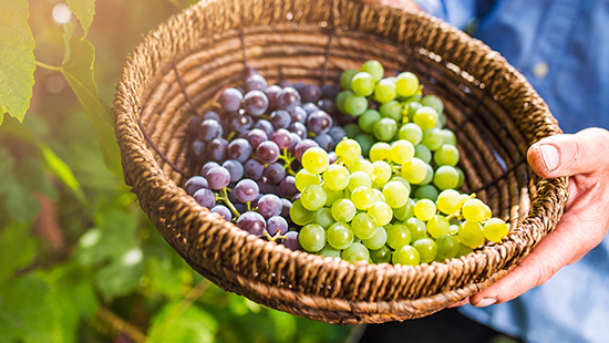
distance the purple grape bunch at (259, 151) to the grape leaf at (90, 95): 100 mm.
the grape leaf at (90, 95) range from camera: 252 mm.
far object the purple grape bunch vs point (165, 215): The purple grape bunch.
